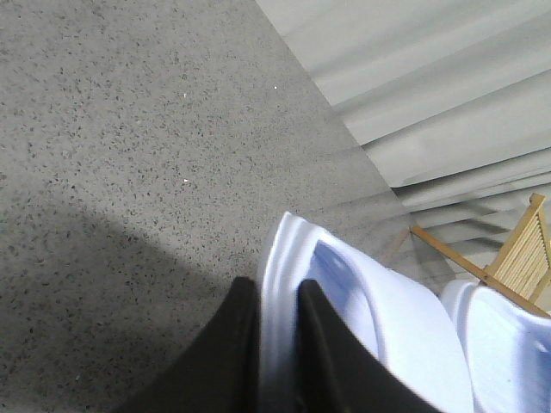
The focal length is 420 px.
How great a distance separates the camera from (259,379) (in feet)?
0.297

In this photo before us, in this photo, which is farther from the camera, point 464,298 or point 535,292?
point 535,292

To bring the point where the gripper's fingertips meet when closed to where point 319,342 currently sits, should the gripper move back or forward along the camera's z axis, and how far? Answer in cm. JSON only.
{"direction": "back", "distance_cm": 3.4}

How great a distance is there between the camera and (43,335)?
0.709ft

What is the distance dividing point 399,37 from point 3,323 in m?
0.592

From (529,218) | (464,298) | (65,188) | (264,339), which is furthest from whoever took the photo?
(529,218)

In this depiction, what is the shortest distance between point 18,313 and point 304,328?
178mm

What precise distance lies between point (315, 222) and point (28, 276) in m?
0.369

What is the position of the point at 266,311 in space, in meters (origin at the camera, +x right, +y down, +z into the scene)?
(-0.002, 0.029, 0.100)

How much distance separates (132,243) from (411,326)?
19.9 centimetres

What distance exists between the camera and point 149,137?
319 mm

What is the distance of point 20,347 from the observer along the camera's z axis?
205 millimetres

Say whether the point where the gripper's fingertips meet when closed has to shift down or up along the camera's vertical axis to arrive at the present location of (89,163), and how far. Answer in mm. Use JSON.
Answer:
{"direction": "up", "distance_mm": 49}

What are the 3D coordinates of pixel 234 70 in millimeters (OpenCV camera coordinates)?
(-45, -129, 460)

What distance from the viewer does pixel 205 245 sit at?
1.120ft

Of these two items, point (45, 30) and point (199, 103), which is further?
point (199, 103)

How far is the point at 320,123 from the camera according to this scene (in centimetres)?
65.4

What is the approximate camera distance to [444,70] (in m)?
0.684

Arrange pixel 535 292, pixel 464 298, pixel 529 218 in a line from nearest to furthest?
pixel 464 298 → pixel 529 218 → pixel 535 292

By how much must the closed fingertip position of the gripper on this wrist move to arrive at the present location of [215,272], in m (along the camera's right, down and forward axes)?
(-0.048, 0.034, 0.228)

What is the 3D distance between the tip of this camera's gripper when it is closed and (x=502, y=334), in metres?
0.148

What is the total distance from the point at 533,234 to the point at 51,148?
99.3cm

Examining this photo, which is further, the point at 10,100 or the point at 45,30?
the point at 45,30

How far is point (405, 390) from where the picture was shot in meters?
0.068

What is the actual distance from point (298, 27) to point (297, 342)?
1.852 feet

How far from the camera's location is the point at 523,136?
799 mm

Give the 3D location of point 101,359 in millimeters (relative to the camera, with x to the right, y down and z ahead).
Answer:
(-98, 95, 240)
